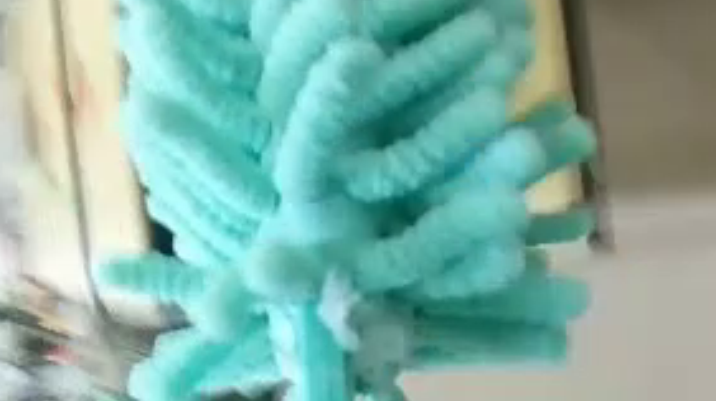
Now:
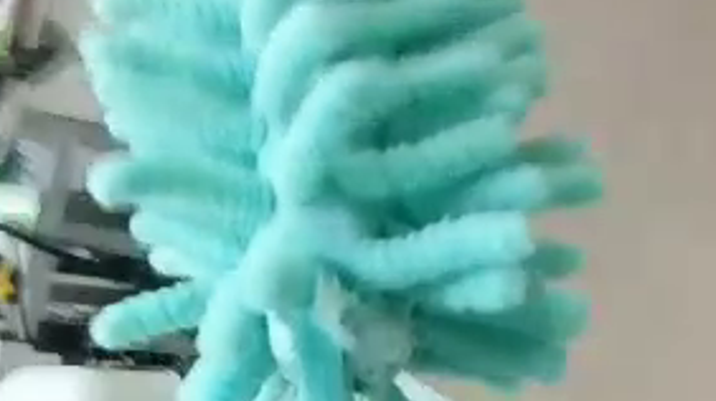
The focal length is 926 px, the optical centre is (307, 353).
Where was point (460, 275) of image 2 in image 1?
moved
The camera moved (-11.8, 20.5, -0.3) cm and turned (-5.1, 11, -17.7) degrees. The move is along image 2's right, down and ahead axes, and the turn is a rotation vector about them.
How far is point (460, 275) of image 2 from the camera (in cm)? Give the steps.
Match in image 1: it moved, so can't triangulate
Depth: about 13.2 cm
